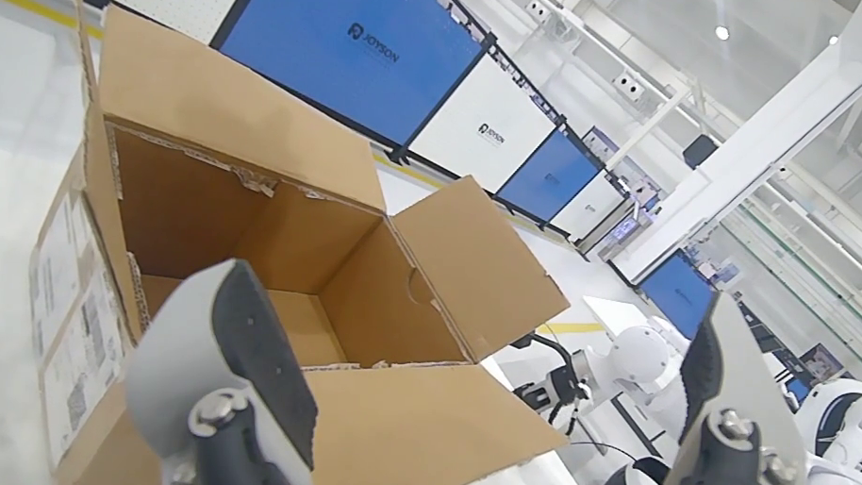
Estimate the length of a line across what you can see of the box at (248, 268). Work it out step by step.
Actual size ≈ 46.9 cm
Opposite edges: (32, 261), (549, 278)
Size in pixels = sqrt((549 - 32)^2 + (278 - 261)^2) = 517 px
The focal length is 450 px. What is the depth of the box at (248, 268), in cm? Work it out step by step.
Distance from the camera = focal length * actual size / size in pixels = 450 * 46.9 / 517 = 40.8 cm
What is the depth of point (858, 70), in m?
4.34
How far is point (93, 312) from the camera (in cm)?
26.4
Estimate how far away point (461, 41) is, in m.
3.03
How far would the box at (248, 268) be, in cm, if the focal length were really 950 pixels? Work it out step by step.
Distance from the camera = focal length * actual size / size in pixels = 950 * 46.9 / 517 = 86.2 cm
